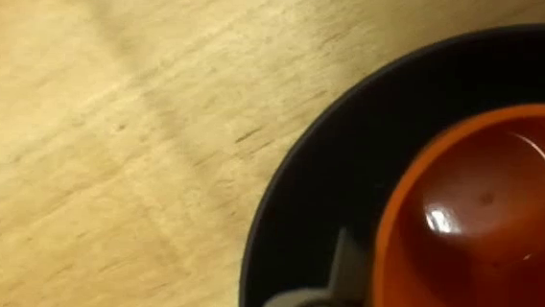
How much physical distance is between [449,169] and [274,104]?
0.231 feet

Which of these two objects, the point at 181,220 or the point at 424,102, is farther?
the point at 181,220

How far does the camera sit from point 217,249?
28.0 centimetres

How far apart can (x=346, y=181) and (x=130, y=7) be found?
10.9 centimetres

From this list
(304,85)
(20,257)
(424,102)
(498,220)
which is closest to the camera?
(424,102)

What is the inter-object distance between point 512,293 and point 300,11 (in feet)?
0.398

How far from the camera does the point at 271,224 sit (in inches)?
8.34

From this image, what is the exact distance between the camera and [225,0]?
257mm

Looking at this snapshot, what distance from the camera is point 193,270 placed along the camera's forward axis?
28.5 centimetres

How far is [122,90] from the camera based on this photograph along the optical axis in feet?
0.902

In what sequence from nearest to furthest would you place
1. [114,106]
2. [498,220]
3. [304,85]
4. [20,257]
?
[498,220] < [304,85] < [114,106] < [20,257]

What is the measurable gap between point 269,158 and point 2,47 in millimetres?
105

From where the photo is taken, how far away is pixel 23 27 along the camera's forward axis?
0.914 ft

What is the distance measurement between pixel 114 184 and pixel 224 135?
0.159 ft

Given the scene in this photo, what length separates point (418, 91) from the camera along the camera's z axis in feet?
0.629

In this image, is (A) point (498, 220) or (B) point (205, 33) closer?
(A) point (498, 220)

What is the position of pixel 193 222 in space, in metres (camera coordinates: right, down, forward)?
(-0.030, 0.027, 0.280)

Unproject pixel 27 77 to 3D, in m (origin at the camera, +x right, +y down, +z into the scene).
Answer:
(-0.088, -0.028, 0.283)

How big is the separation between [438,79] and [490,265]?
0.077 meters

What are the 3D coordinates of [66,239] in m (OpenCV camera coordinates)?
(-0.079, 0.034, 0.295)

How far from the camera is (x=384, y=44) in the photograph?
246 mm

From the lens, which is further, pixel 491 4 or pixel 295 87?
pixel 295 87

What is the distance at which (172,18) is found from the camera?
264mm
